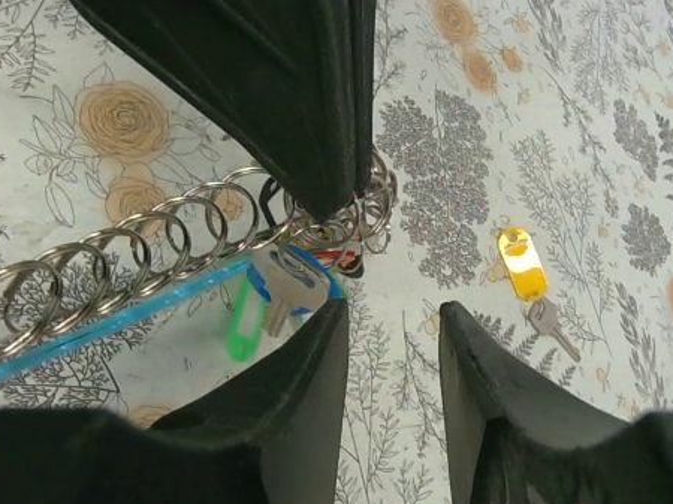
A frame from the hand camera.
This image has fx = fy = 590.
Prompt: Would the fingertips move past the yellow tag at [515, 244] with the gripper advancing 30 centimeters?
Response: yep

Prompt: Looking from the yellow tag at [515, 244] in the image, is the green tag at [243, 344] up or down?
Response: down

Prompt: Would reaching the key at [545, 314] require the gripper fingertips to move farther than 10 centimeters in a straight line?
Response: yep

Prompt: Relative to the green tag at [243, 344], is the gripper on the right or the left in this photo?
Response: right

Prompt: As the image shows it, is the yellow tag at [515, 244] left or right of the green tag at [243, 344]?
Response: right

